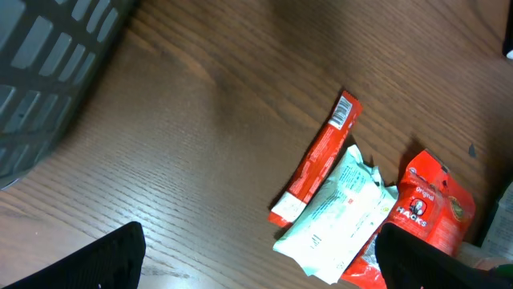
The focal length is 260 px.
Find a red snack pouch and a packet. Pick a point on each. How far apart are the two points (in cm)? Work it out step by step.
Red snack pouch: at (316, 164), depth ~ 26.8 cm
Packet: at (325, 239), depth ~ 26.0 cm
Offset across the image ~ 7.4 cm
Depth offset = 26.8 - 26.0 = 0.8 cm
Distance = sqrt(offset across the image**2 + depth offset**2) = sqrt(7.4**2 + 0.8**2) = 7.4 cm
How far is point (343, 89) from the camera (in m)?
0.28
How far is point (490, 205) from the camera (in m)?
0.32
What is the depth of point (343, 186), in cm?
25.8
